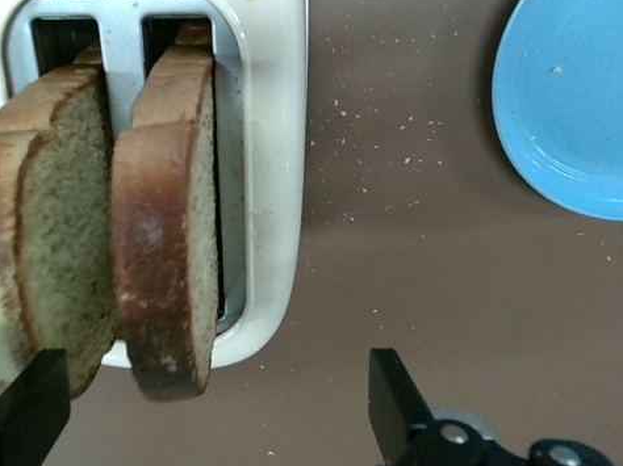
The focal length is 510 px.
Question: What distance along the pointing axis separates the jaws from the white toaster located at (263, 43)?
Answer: 2.2 centimeters.

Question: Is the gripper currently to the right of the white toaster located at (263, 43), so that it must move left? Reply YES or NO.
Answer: NO.

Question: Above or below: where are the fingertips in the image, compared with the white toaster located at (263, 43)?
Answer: Below.

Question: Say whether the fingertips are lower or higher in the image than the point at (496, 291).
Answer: Lower.

